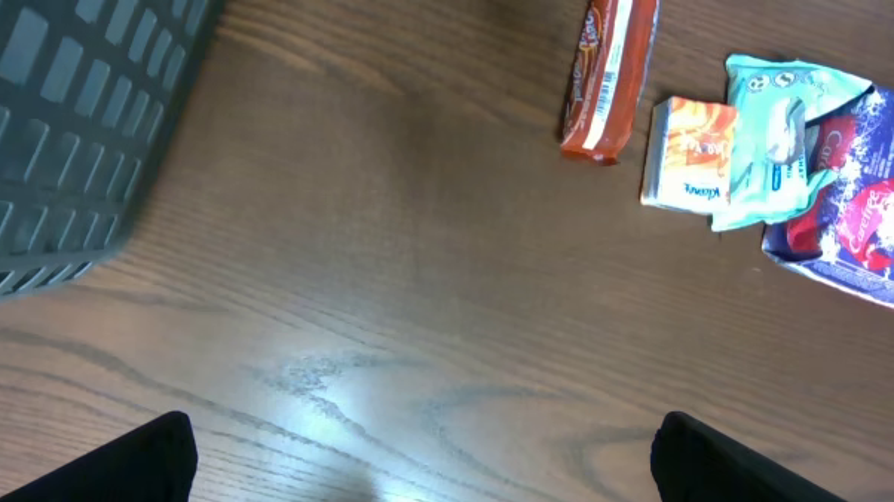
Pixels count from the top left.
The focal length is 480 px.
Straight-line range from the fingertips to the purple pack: 14.0 inches.
